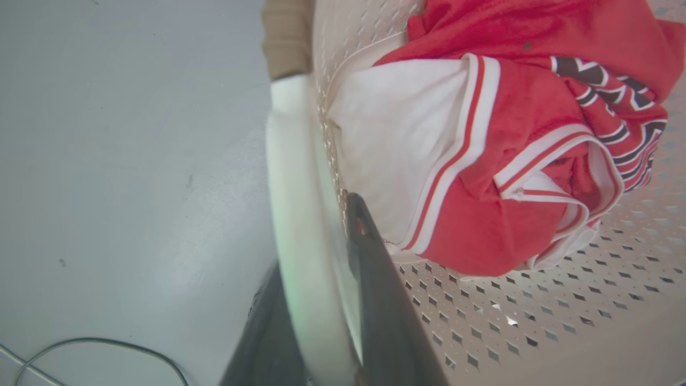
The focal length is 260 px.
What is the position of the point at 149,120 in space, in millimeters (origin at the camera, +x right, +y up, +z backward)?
(-288, 94, -379)

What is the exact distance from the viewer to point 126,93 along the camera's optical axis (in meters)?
0.369

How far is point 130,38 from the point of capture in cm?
35.6

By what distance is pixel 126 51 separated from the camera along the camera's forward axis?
1.177 ft

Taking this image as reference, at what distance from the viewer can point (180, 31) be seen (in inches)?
14.28

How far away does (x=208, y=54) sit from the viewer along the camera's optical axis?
36.9 centimetres

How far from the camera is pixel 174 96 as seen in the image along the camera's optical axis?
0.375 metres

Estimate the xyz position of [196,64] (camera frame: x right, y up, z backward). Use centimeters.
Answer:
(-21.2, 17.3, -37.0)

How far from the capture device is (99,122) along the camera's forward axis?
37.1cm

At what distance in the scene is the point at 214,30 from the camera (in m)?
0.368

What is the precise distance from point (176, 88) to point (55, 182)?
243mm

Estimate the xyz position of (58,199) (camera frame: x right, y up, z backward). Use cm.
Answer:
(-44.5, -2.4, -38.3)

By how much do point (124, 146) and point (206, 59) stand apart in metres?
0.179

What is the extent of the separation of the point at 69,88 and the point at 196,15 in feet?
0.708

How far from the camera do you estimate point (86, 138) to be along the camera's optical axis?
0.372 metres
